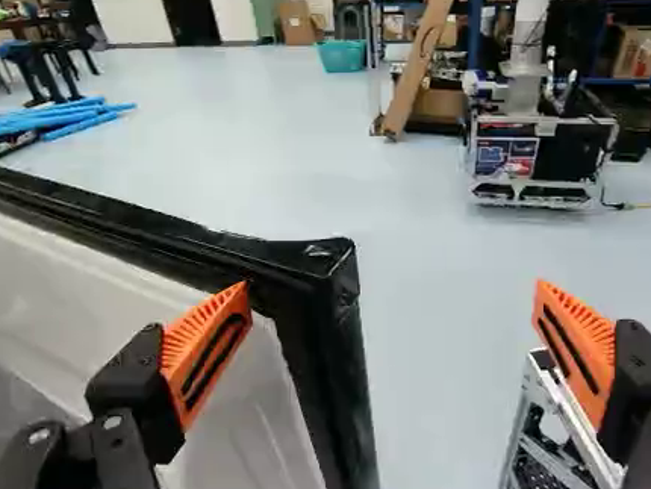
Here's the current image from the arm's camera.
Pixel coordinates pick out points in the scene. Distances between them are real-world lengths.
The spot at pixel (x=206, y=174) lies at a distance from the spot at pixel (x=498, y=2) of about 1.89 m.
Measured point to point, the spot at pixel (x=486, y=321) and the spot at pixel (x=648, y=218) are 1.00 m apart.
From the viewpoint of this photo, the spot at pixel (x=648, y=218) is 1.35 m away.
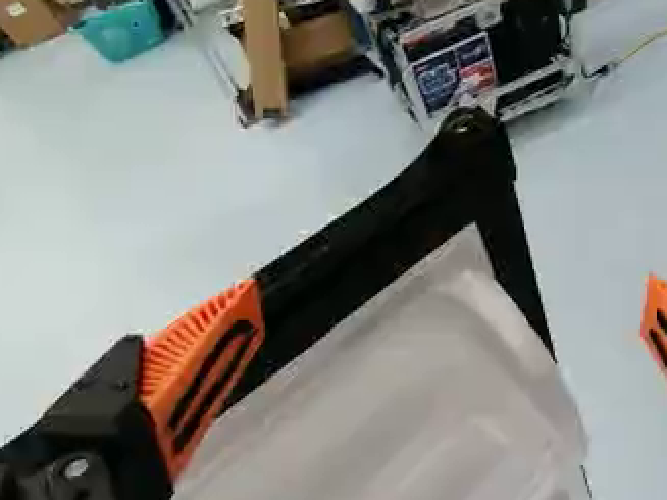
The spot at pixel (x=225, y=109) lies at a distance from the spot at pixel (x=255, y=198) of about 0.92 m.
Measured point to point, the spot at pixel (x=194, y=172) and the spot at pixel (x=5, y=17) are 4.47 m apart.
From the viewpoint of this photo, the spot at pixel (x=545, y=178) is 1.29 m away.
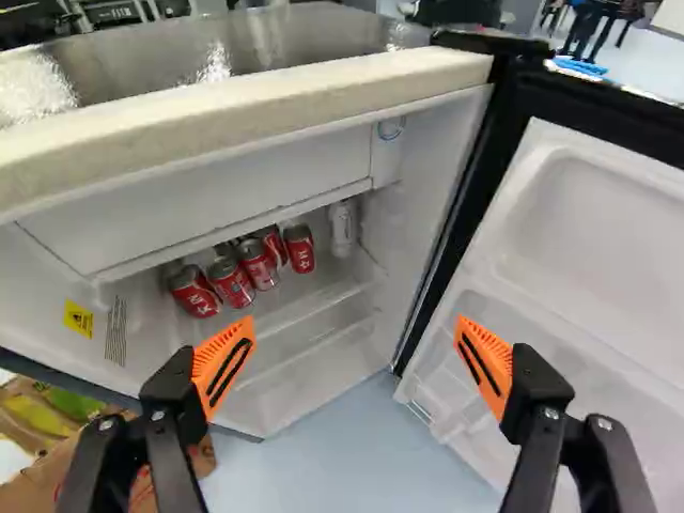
The spot at pixel (x=419, y=488) lies at a distance from the spot at pixel (x=311, y=418) of about 0.31 m.
Measured point to point, the spot at pixel (x=91, y=337) and the spot at pixel (x=136, y=293) are 0.12 m apart.
From the viewpoint of this photo, the spot at pixel (x=91, y=337) is 0.23 m away.
